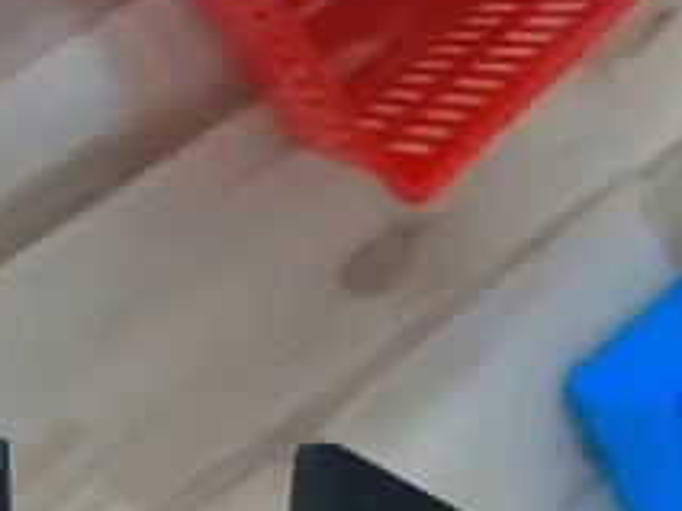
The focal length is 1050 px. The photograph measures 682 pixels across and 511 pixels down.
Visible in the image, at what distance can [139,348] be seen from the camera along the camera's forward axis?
31.1 cm

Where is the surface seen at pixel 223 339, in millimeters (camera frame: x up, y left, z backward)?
(-26, 37, -325)

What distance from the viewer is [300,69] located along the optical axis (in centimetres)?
27.8

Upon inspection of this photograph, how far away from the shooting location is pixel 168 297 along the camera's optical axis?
1.033ft

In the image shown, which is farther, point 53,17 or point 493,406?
point 493,406

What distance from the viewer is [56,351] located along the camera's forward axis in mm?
297

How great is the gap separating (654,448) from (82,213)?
7.74 inches

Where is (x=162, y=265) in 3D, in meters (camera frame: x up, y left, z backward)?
(-0.003, 0.054, -0.313)

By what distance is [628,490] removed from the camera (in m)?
0.392

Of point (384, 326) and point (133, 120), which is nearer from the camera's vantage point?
point (133, 120)

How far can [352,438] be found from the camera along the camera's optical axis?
1.158ft

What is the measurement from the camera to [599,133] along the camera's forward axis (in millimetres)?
399

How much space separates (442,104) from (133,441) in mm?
133

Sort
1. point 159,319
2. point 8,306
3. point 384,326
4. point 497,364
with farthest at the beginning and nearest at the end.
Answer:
1. point 497,364
2. point 384,326
3. point 159,319
4. point 8,306

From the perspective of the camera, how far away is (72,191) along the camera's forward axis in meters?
0.297

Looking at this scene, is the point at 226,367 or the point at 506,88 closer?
the point at 506,88

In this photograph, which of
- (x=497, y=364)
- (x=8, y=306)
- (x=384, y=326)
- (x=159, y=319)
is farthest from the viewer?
(x=497, y=364)

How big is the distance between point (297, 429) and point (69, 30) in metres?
0.145

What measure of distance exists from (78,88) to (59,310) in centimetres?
6.5

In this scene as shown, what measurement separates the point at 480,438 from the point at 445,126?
5.03 inches

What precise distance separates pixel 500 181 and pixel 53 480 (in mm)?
181

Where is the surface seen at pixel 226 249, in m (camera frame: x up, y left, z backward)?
(0.002, 0.036, -0.324)

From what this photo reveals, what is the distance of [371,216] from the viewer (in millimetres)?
351
